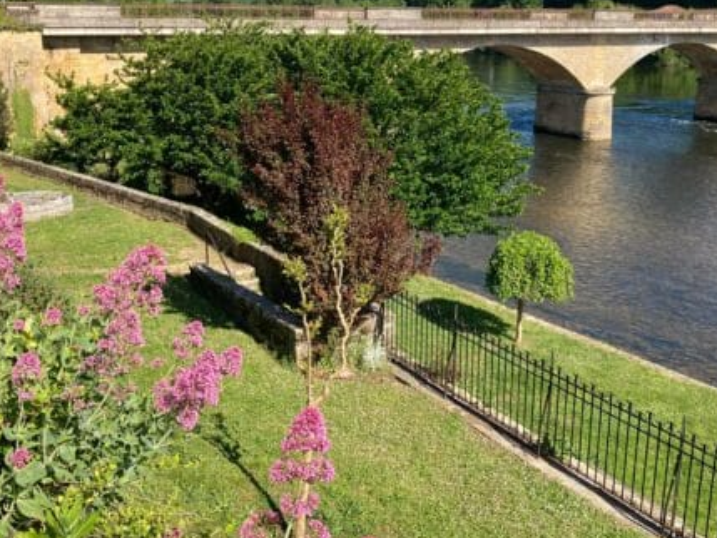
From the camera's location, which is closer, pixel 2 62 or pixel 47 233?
pixel 47 233

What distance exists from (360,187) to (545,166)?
2661 cm

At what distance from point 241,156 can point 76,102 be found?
491 inches

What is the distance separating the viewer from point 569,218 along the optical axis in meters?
27.1

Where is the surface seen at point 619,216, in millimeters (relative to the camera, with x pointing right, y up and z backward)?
(8618, 1741, -27454)

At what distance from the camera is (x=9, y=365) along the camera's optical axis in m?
4.94

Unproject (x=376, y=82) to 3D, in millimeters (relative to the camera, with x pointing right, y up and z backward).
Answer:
(397, 3994, -17928)

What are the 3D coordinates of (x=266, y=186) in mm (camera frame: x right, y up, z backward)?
(-1231, 1113, -11313)

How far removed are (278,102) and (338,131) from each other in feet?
19.1

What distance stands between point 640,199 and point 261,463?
80.6 ft

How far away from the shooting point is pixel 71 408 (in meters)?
4.83

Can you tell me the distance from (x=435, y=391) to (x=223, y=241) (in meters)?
6.74

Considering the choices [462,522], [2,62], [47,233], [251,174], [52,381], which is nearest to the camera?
[52,381]

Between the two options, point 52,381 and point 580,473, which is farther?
point 580,473

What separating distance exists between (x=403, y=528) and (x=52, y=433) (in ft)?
12.3

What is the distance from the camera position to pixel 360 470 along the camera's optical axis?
8480 millimetres

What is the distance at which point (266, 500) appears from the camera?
7.67 meters

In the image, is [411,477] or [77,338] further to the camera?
[411,477]

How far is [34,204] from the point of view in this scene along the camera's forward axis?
1828 centimetres

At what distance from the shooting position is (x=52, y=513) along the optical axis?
2527 mm

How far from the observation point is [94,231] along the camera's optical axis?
1730cm

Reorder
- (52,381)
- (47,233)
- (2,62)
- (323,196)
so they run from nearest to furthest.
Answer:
(52,381) → (323,196) → (47,233) → (2,62)

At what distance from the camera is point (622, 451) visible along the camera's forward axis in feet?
35.4
